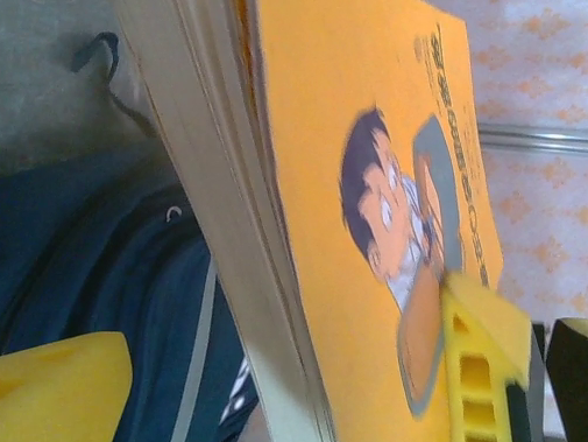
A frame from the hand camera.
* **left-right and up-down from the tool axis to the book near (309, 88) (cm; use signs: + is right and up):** -0.6, 4.8
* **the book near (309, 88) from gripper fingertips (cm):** 5.2
